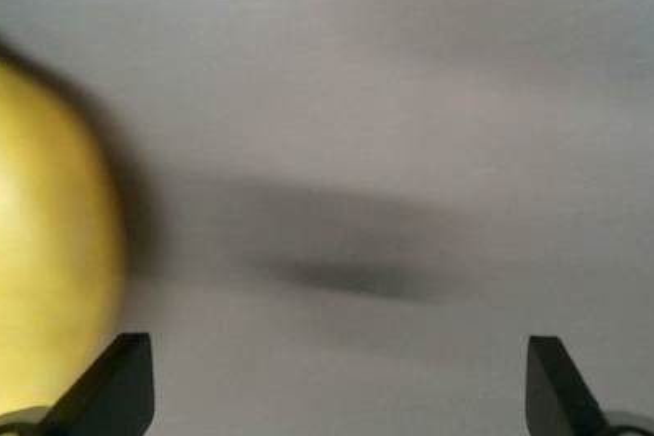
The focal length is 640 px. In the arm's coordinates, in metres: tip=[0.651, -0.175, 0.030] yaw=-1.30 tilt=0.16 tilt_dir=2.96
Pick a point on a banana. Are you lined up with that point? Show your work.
Banana: pixel (25, 208)
Spot straight below the gripper: (353, 305)
Offset right in the picture ≈ -0.078 m
Offset up in the picture ≈ 0.044 m
Picture right, in the arm's axes = (cos(yaw), sin(yaw)) = (cos(-1.30), sin(-1.30)) = (0.267, -0.964)
Picture up, in the arm's axes = (-sin(yaw), cos(yaw)) = (0.964, 0.267)
Move = offset right * picture right + offset up * picture up = -0.078 * (0.267, -0.964) + 0.044 * (0.964, 0.267) = (0.022, 0.087) m
New position = tip + move = (0.651, -0.175) + (0.022, 0.087) = (0.673, -0.088) m
Length of the move = sqrt(0.022^2 + 0.087^2) = 0.090 m
Lined up (within 0.02 m)? 0.090 >= 0.02, so no
